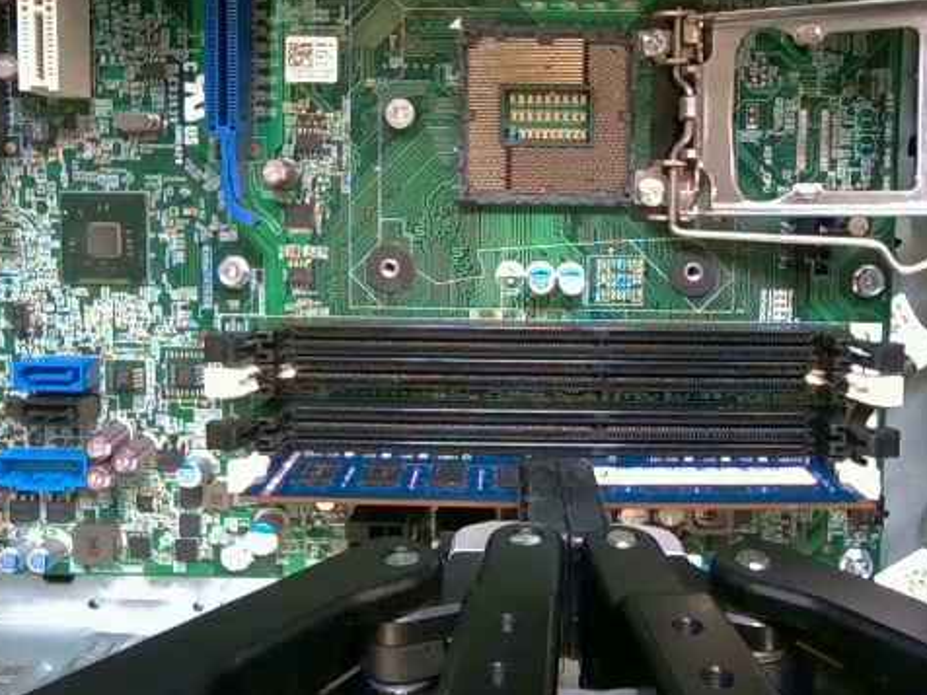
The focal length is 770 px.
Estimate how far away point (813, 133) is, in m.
0.19
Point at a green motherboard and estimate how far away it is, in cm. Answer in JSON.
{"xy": [365, 219], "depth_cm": 19.0}
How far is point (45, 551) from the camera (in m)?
0.20
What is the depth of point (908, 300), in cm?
19.8
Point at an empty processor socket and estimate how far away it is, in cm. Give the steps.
Location: (552, 117)
Edges: (544, 202), (547, 35)
Apparent span = √((547 - 544)² + (202 - 35)²) = 167 px
Physical span ≈ 4.1 cm
Depth = focal length × physical span / apparent span = 770 × 4.1 / 167 = 18.9 cm
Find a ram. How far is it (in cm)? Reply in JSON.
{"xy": [384, 475], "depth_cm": 17.4}
